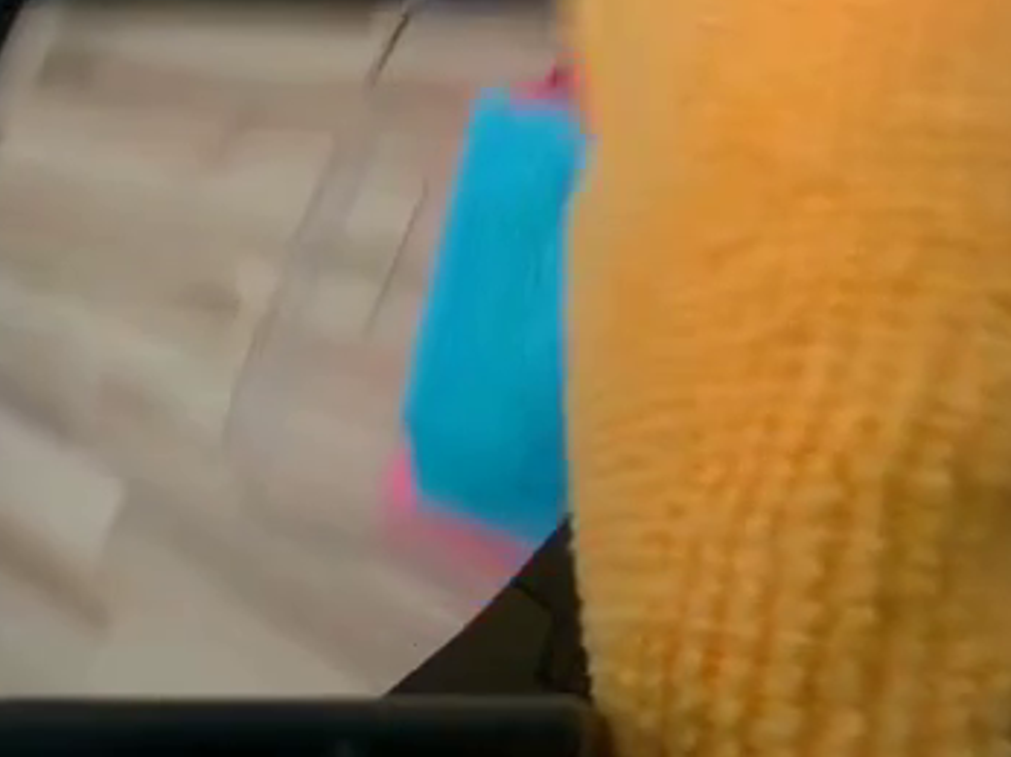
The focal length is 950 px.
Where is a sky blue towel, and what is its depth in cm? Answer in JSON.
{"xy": [482, 409], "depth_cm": 22.4}
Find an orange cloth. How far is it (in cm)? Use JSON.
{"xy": [925, 16], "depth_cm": 6.5}
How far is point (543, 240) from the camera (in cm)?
22.6
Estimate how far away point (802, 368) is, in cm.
6.2
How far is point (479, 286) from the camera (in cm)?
23.2
